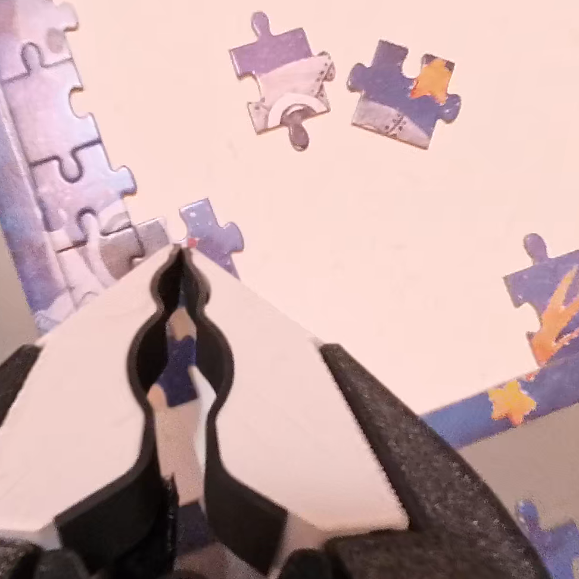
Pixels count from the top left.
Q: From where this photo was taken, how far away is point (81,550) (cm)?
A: 6.1 cm.
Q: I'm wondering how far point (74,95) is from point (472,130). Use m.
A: 0.137 m.
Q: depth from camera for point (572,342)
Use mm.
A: 182 mm.
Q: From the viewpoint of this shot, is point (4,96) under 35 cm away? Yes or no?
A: Yes.
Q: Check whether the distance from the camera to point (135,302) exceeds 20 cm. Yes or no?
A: No.
